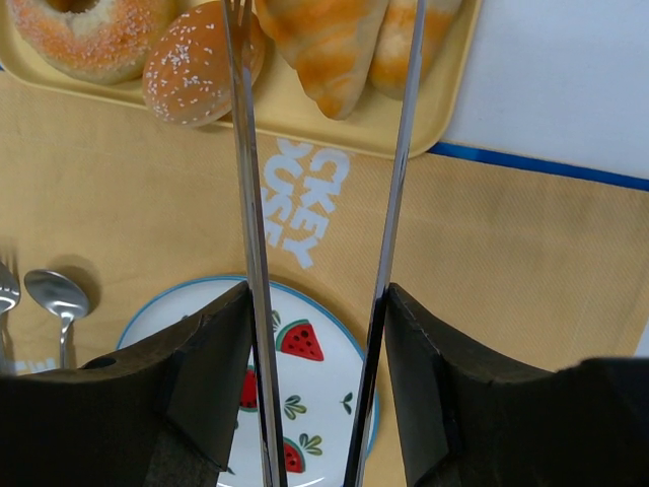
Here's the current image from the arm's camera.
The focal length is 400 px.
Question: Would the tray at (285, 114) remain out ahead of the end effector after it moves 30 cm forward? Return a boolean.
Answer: False

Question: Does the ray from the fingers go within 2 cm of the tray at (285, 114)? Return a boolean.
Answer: False

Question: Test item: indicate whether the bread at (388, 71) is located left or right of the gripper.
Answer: Right.

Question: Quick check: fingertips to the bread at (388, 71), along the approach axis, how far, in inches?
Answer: About 5.6 in.

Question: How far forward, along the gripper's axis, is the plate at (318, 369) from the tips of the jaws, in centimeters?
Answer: About 3.6 cm.

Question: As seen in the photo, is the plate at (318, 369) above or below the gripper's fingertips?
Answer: Below.

